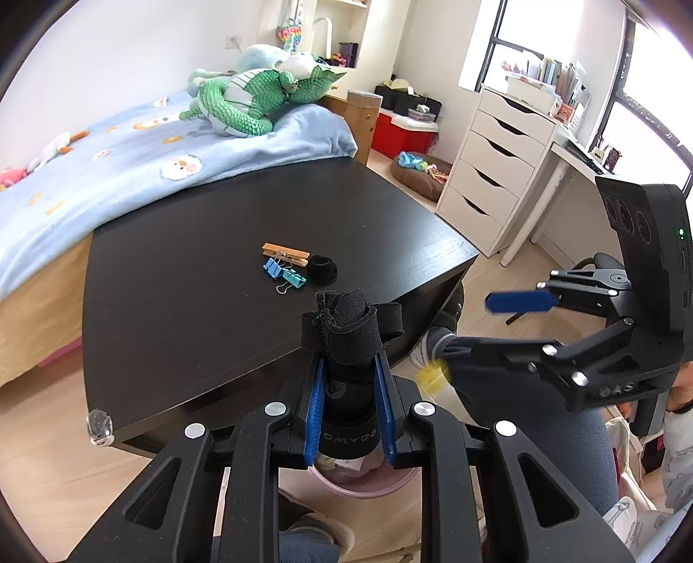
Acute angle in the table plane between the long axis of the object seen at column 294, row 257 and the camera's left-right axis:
13 degrees
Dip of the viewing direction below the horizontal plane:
47 degrees
